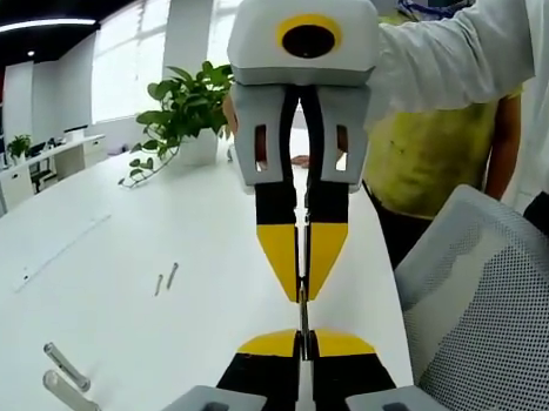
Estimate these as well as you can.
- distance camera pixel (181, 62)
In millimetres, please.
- 2311 mm.
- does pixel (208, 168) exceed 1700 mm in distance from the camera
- No.
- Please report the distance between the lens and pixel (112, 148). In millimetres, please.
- 3021 mm.
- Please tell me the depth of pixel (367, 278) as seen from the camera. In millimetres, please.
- 307 mm.
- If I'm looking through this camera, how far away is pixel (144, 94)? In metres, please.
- 2.65 m.
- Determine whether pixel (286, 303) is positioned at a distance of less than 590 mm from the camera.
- Yes.
